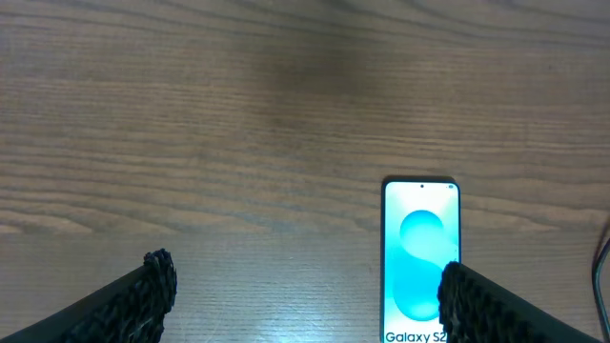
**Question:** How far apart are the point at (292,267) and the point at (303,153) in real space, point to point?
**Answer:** Straight line: 10.6 cm.

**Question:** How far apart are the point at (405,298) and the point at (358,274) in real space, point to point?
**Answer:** Straight line: 4.7 cm.

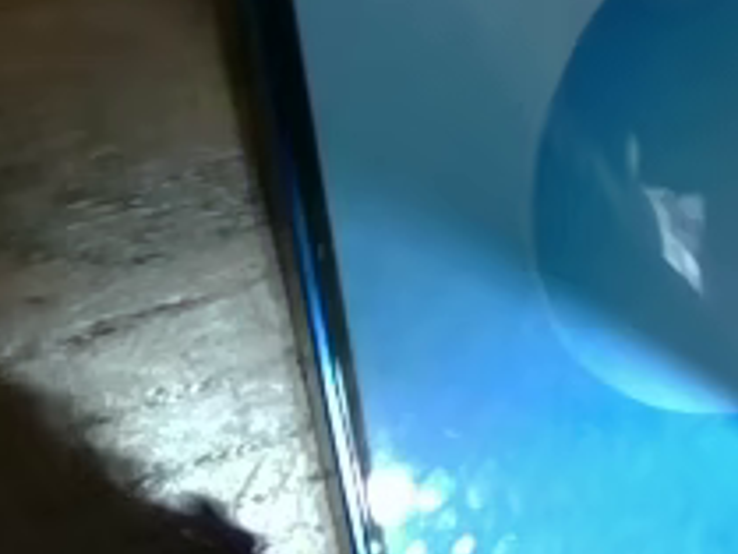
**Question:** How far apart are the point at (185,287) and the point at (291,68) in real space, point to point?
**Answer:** Straight line: 1.9 cm.

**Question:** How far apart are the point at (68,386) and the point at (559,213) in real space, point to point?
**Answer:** Straight line: 3.5 cm.

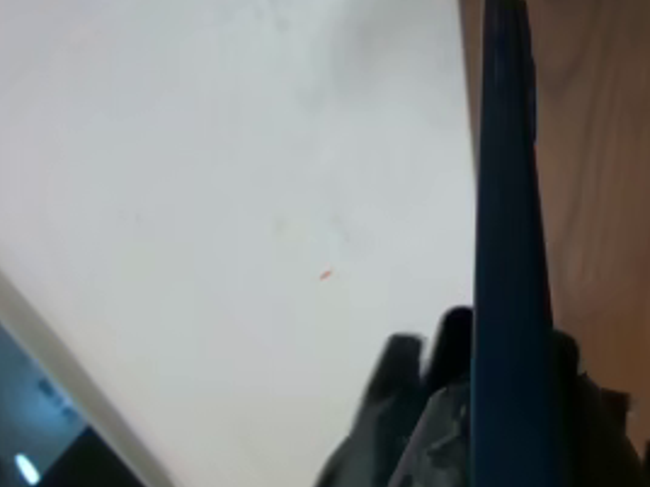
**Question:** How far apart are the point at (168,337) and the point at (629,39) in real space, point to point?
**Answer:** Straight line: 39.4 cm.

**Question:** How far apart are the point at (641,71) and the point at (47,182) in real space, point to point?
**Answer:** Straight line: 35.5 cm.

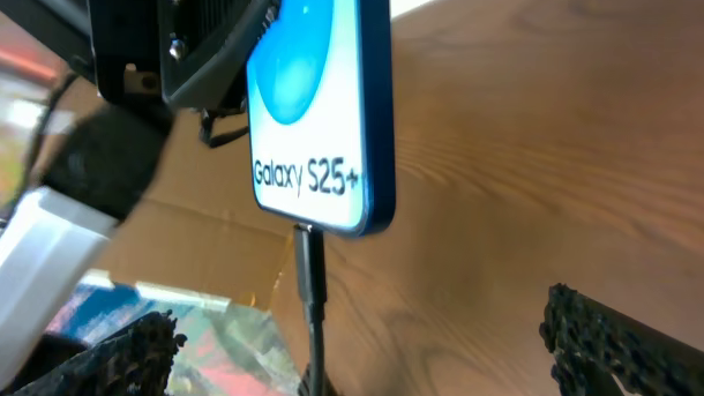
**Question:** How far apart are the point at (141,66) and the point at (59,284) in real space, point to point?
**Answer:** Straight line: 17.7 cm.

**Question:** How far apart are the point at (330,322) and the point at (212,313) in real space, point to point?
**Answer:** Straight line: 45.6 cm.

